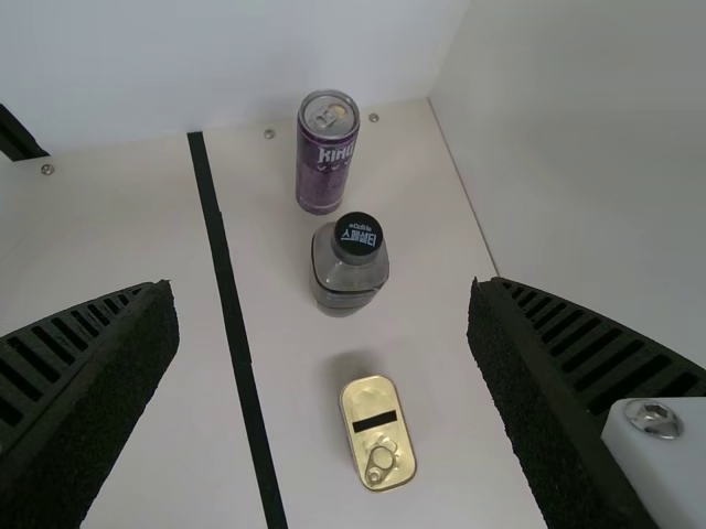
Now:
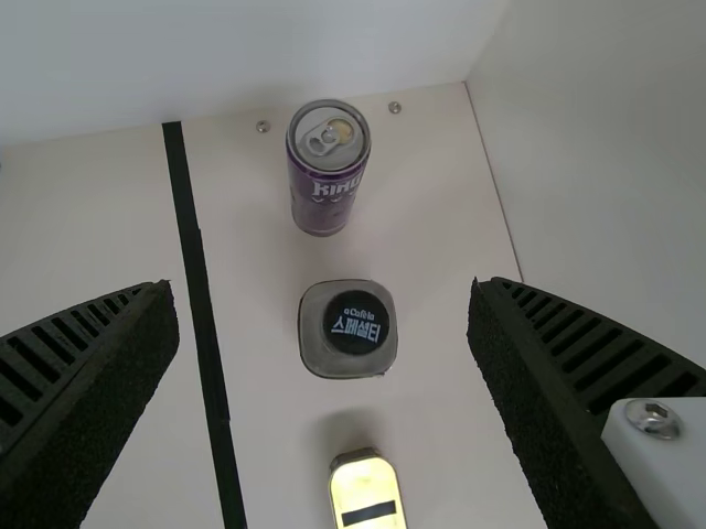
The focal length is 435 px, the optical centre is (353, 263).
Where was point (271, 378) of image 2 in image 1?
[286, 327]
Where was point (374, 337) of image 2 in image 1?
[372, 243]
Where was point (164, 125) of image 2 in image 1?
[189, 134]
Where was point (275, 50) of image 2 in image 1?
[281, 68]
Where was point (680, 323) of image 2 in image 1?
[594, 232]
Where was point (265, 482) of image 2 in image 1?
[284, 413]
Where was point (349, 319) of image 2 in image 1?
[353, 230]
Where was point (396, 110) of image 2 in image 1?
[375, 120]
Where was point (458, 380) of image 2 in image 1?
[441, 324]
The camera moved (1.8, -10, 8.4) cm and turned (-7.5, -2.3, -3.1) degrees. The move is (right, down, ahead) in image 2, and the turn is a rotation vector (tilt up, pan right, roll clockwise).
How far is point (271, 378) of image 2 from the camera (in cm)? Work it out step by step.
Same point in image 1: (286, 327)
Lens distortion: small
Corrected for the turn = (286, 327) rotated by (7.5, 2.3, 3.1) degrees = (303, 266)
Shift in y = 266 - 378 = -112 px
Pixels from centre = 266 - 263 = 3 px
Depth = (focal length * move down - pixels from centre * move ahead) / shift = (435 * (-10) - 3 * 8.4) / (-112) = (-4350 - 25.2) / (-112) = -4375.2 / (-112) = 39.1 cm
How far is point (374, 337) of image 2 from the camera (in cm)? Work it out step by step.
Same point in image 1: (372, 243)
Lens distortion: small
Corrected for the turn = (372, 243) rotated by (7.5, 2.3, 3.1) degrees = (393, 187)
Shift in y = 187 - 337 = -150 px
Pixels from centre = 187 - 263 = -76 px
Depth = (focal length * move down - pixels from centre * move ahead) / shift = (435 * (-10) - (-76) * 8.4) / (-150) = (-4350 - (-638.4)) / (-150) = -3711.6 / (-150) = 24.7 cm
